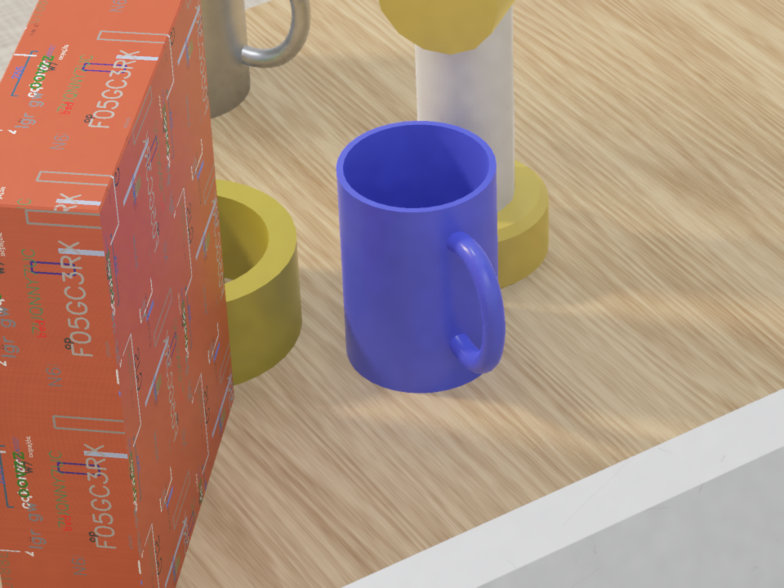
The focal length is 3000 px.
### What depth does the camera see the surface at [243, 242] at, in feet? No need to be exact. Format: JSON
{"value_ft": 5}

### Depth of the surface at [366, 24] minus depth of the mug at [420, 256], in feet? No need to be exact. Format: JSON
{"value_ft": 1}

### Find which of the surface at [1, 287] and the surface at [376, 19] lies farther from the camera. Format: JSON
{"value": "surface at [376, 19]"}

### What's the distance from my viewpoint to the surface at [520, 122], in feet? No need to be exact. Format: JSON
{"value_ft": 5}

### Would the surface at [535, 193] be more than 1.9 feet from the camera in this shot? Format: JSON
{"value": true}

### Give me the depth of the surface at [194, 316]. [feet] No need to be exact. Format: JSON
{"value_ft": 4}

